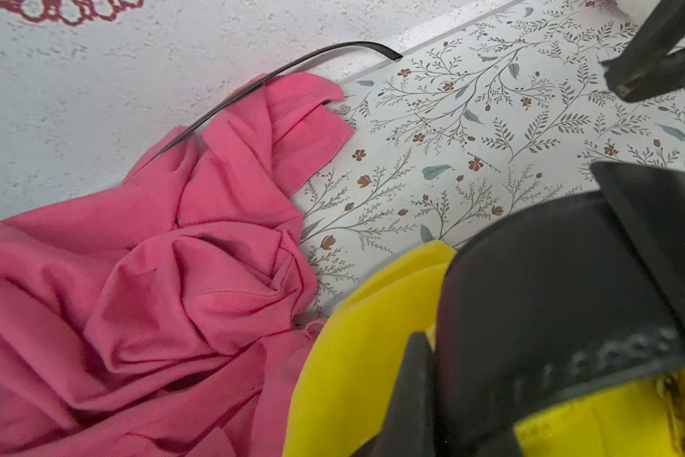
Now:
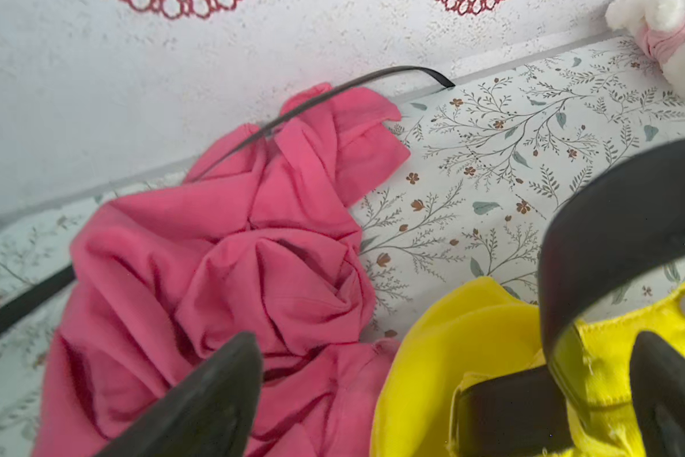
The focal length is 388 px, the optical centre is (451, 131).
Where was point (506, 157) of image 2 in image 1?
[457, 117]
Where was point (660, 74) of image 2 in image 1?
[615, 7]
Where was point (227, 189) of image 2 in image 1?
[147, 193]
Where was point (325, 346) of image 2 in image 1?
[256, 340]
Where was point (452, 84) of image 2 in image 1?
[400, 55]
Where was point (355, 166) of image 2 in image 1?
[297, 153]
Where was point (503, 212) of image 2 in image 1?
[455, 173]
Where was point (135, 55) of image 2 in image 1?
[43, 70]
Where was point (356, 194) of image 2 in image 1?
[298, 180]
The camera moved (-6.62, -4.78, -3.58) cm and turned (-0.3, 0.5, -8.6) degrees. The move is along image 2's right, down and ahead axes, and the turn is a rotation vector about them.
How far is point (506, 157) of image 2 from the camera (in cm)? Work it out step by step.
Match in image 1: (457, 117)
Lens distortion: small
Corrected for the turn = (457, 117) rotated by (0.3, -0.5, 8.6) degrees = (456, 116)
Disparity in x = 456 - 506 = -50 px
Pixels from centre = 456 - 451 = 5 px
Depth = (focal length * move right - pixels from centre * move ahead) / disparity = (388 * (-6.62) - 5 * (-3.58)) / (-50) = (-2568.56 - (-17.9)) / (-50) = -2550.66 / (-50) = 51.0 cm
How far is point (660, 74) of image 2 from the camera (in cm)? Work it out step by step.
Match in image 1: (615, 7)
Lens distortion: small, but non-square pixels can throw off triangulation
Estimated depth: about 59.5 cm
